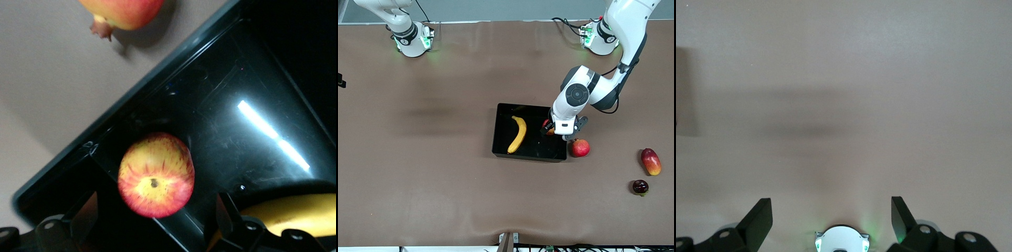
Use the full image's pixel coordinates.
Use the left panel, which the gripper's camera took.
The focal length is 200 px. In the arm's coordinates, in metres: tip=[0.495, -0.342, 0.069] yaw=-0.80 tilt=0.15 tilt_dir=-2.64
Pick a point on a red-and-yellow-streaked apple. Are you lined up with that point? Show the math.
Red-and-yellow-streaked apple: at (156, 174)
Going straight down, the gripper lands at: (157, 201)
Offset right in the image: about 0.000 m
Offset up in the image: about 0.026 m
Image right, in the arm's axes = (cos(yaw), sin(yaw)) = (cos(-0.80), sin(-0.80)) = (0.697, -0.717)
Image up, in the arm's axes = (-sin(yaw), cos(yaw)) = (0.717, 0.697)
Move = offset right * image right + offset up * image up = 0.000 * (0.697, -0.717) + 0.026 * (0.717, 0.697) = (0.019, 0.018) m
Goal = tip + move = (0.495, -0.342) + (0.019, 0.018) = (0.514, -0.324) m
Length of the move = sqrt(0.019^2 + 0.018^2) = 0.026 m
Lined up (within 0.02 m)? 0.026 >= 0.02, so no
